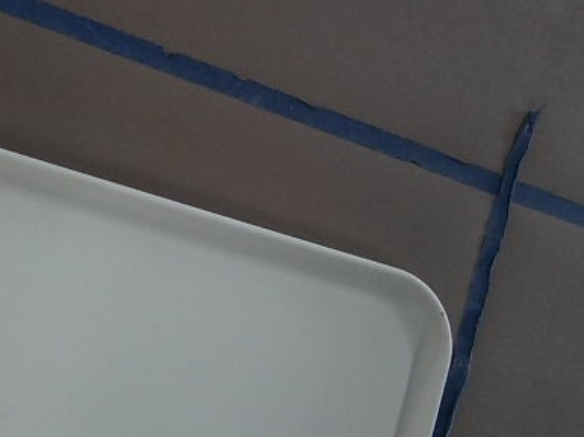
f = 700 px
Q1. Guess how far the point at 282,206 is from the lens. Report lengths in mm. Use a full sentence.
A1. From the lens, the point at 282,206 is about 301mm away.

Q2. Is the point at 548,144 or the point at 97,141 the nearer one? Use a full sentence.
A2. Between the point at 548,144 and the point at 97,141, the lens is nearest to the point at 97,141.

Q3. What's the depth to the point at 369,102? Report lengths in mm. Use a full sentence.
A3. The distance from the camera to the point at 369,102 is 315mm.

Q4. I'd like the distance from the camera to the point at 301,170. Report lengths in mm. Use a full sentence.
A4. From the lens, the point at 301,170 is about 304mm away.

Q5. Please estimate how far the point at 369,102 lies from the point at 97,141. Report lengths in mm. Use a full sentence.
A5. distance from the point at 369,102 to the point at 97,141 is roughly 120mm

